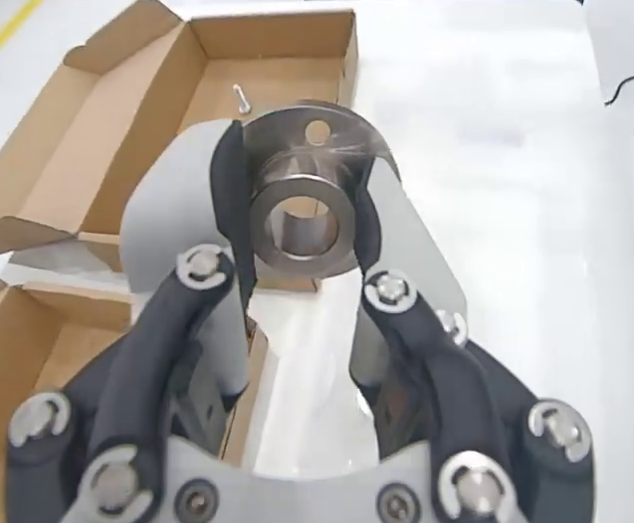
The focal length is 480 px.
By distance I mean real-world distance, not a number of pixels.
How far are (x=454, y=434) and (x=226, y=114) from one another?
0.525 meters

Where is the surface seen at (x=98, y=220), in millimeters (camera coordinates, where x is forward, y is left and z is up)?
(441, 207, 37)

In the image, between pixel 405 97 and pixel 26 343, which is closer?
pixel 26 343

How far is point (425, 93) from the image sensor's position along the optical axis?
51.6 centimetres

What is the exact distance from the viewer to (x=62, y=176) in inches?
21.99

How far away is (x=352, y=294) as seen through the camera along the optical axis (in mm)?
425

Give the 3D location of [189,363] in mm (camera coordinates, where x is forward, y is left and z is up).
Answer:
(87, 22, -18)

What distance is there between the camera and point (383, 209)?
0.109m

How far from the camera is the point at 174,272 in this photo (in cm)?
9.0

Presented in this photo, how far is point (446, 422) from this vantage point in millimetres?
74

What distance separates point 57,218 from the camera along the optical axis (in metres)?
0.506

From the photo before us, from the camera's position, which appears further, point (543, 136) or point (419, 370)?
point (543, 136)

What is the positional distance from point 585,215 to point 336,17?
1.071 ft

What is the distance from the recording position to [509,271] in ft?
1.344

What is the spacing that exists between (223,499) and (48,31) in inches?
96.76

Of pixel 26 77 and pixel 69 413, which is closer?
pixel 69 413

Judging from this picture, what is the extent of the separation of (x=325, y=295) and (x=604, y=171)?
281 mm

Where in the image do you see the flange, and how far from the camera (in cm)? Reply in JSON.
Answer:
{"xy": [272, 138], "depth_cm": 12.3}
